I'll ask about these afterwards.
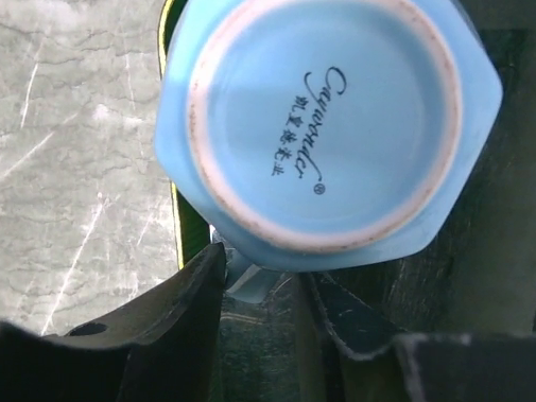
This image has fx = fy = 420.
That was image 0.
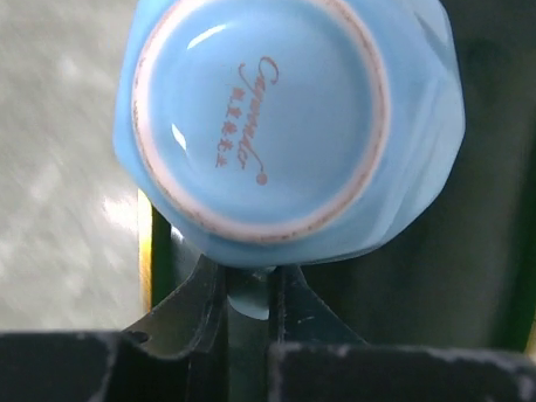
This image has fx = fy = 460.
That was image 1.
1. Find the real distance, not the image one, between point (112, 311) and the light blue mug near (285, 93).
~7.0 inches
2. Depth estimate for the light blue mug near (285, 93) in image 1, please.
~3.3 inches
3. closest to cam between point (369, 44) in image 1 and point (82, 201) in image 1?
point (369, 44) in image 1
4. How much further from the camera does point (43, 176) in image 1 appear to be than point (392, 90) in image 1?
~4.9 inches
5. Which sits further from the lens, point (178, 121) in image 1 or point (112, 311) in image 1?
point (112, 311) in image 1
